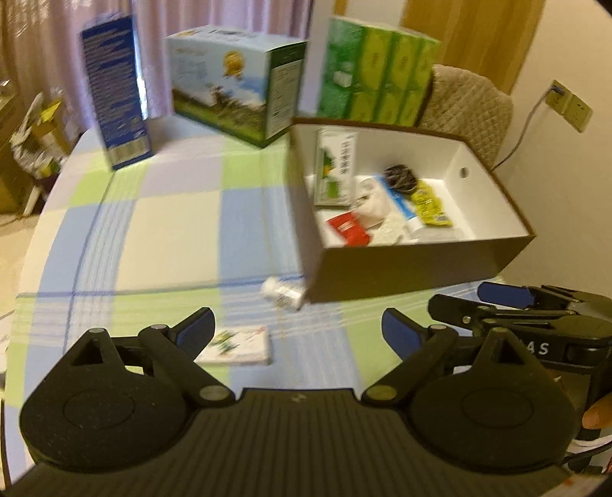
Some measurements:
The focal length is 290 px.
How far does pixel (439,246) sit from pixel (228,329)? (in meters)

0.243 m

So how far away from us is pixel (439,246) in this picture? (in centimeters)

28.0 cm

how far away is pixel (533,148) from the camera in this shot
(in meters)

0.653 m

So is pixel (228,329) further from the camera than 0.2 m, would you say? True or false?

True

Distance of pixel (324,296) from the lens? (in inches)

13.3 in

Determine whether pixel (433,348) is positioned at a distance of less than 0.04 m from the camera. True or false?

False

